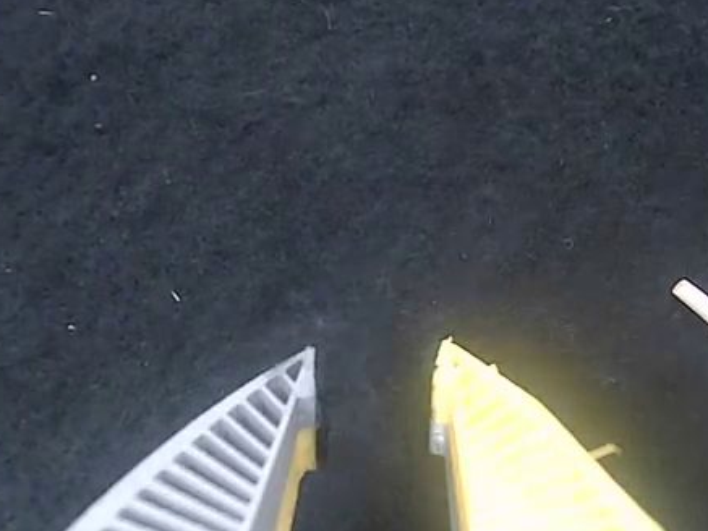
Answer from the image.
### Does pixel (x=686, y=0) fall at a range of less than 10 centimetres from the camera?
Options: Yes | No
No

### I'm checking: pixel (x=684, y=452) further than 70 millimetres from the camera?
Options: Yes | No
Yes

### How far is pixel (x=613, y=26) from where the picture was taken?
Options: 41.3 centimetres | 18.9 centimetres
18.9 centimetres

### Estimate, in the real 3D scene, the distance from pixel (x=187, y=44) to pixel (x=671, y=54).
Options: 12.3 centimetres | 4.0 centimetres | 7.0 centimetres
12.3 centimetres

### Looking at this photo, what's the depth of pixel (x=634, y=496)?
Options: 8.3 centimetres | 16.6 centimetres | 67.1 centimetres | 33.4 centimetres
16.6 centimetres

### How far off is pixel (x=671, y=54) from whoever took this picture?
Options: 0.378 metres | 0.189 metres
0.189 metres

